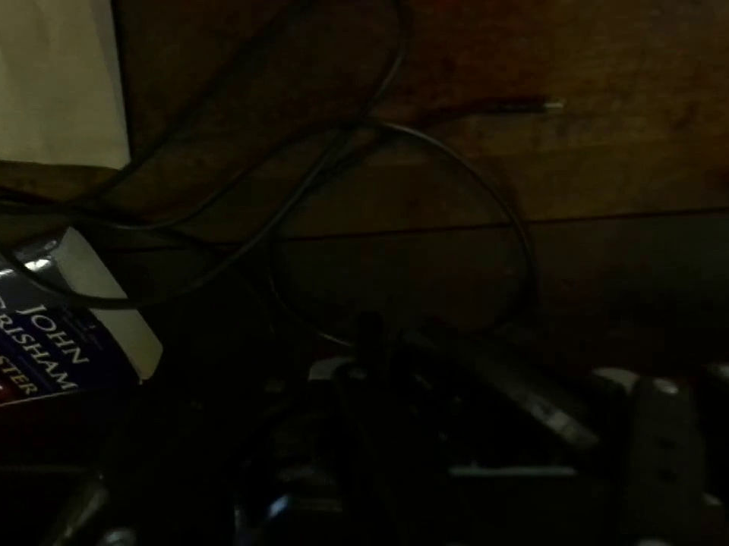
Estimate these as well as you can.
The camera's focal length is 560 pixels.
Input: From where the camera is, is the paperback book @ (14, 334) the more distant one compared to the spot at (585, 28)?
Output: Yes
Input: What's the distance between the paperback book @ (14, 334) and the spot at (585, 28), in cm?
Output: About 37.7 centimeters, straight-line.
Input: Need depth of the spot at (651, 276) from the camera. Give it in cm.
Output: That's 30.2 centimeters.
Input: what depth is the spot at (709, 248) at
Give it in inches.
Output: Looks like 11.4 inches.
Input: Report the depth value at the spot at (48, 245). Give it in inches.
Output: Estimated at 13.0 inches.
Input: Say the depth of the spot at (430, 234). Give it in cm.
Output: Roughly 30.8 centimeters.
